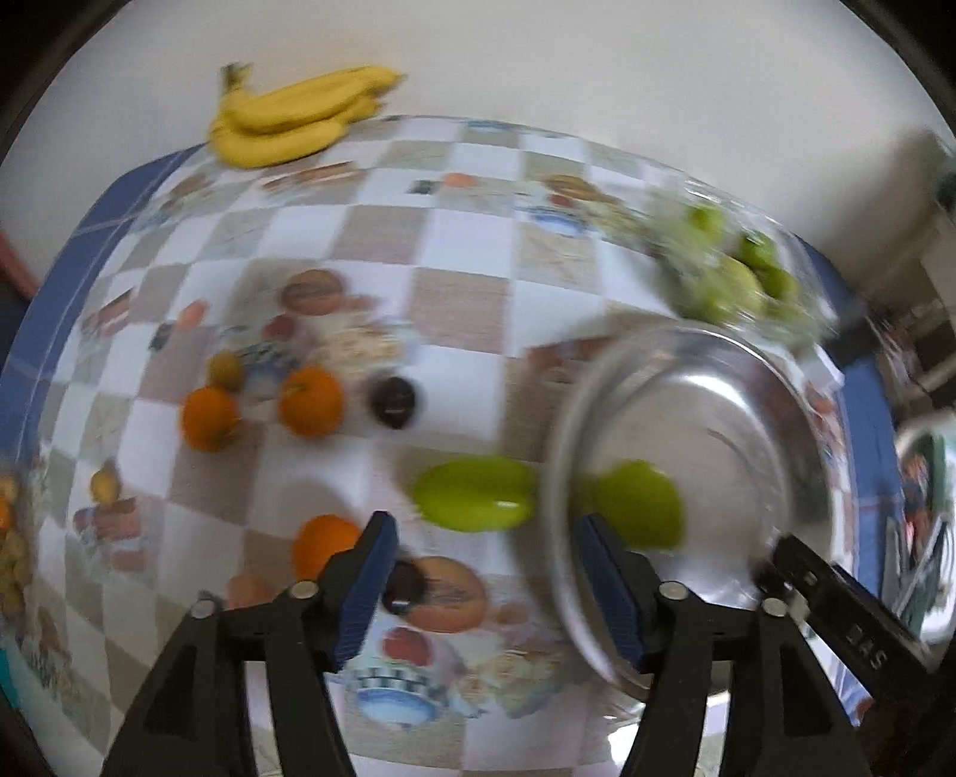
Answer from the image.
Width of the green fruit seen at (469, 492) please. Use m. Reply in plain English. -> The true width of the green fruit seen at (469, 492) is 0.034 meters.
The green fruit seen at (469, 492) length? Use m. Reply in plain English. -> At full length, the green fruit seen at (469, 492) measures close to 0.056 meters.
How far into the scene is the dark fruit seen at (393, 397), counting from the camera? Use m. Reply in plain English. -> The dark fruit seen at (393, 397) sits 0.181 meters from the camera.
